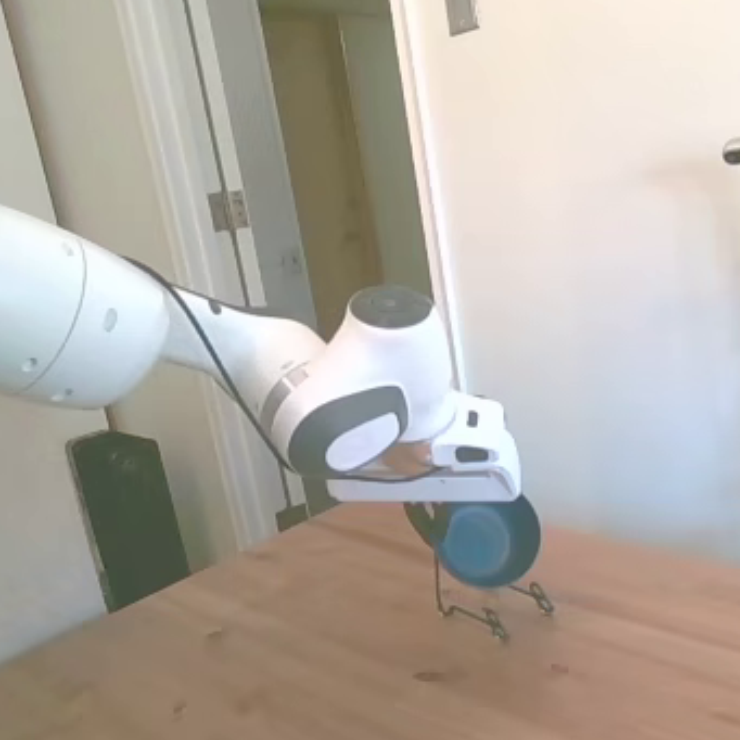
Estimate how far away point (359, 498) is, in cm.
88.4
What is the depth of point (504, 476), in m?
0.840
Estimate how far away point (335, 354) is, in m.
0.702
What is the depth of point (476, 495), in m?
0.872
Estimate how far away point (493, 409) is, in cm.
83.7
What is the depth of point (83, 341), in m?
0.511
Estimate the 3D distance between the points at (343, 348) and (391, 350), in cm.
3.9
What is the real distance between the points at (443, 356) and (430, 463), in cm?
11.3
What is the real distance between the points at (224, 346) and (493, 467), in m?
0.272
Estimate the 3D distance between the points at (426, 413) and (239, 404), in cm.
16.2
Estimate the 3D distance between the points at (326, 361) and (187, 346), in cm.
11.5
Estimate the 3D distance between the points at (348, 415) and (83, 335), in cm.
22.7
